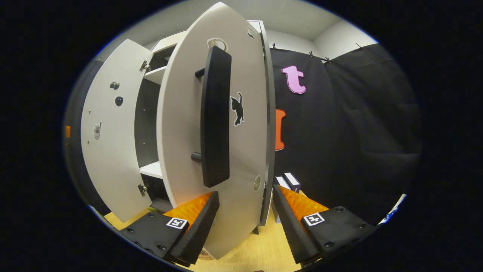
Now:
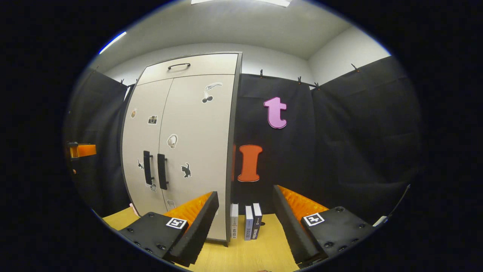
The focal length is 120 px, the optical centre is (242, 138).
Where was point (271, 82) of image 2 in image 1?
[285, 54]
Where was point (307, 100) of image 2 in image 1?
[322, 70]
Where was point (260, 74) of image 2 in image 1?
[273, 47]
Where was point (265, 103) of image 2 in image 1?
[282, 70]
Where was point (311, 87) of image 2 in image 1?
[323, 61]
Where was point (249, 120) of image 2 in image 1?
hidden
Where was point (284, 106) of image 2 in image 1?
[301, 74]
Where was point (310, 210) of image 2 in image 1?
on the gripper
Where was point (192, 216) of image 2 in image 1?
on the gripper
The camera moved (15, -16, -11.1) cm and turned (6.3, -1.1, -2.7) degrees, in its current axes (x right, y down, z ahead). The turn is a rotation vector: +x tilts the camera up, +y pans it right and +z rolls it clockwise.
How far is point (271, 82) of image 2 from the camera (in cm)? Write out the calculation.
In image 1: (285, 54)
Lens distortion: too large to triangulate
Depth by eye ≈ 85.7 cm
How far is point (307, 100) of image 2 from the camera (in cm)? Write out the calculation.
In image 1: (322, 70)
Lens distortion: too large to triangulate
Depth by eye ≈ 82.4 cm
